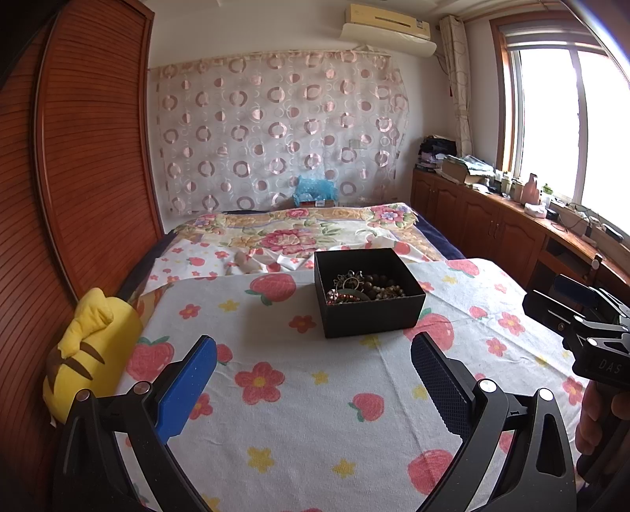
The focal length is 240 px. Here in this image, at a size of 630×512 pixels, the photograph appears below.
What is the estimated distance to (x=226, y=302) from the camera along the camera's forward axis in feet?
1.15

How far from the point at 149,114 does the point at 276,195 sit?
147.0 centimetres

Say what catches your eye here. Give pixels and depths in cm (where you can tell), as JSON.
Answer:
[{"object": "black open box", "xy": [368, 292], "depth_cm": 33.4}, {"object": "floral blanket", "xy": [299, 232], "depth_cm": 124.9}, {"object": "strawberry-print cloth", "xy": [307, 394], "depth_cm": 22.6}, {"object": "yellow plush toy", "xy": [89, 351]}, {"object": "wooden wardrobe", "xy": [79, 177]}]

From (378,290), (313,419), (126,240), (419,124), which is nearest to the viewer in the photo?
(313,419)

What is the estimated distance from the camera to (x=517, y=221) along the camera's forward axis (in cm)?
102.3

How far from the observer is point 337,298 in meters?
0.33

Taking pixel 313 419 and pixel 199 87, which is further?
pixel 199 87

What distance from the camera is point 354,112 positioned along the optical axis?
5.770 ft

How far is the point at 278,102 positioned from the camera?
1649 mm

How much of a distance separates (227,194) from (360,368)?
2066 millimetres

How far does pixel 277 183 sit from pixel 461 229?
5.144 feet

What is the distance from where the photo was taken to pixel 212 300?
0.36 metres

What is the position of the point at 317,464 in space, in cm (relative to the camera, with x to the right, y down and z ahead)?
(0.3, 17.1, 16.0)

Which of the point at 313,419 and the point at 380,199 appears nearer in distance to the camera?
the point at 313,419

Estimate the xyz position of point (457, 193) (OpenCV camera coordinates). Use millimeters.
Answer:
(1088, -563, 1551)

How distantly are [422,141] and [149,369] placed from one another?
251.5 centimetres

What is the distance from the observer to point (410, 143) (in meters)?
1.95

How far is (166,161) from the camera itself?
67.08 inches
